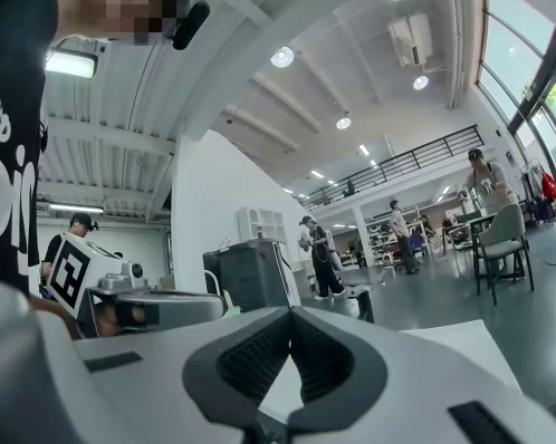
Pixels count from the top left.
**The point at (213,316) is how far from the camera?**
0.16 m

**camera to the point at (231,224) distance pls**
2.84 m

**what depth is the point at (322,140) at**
6.30 m

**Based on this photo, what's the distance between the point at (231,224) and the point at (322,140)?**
5.46 m

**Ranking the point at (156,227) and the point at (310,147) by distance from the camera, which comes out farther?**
the point at (310,147)

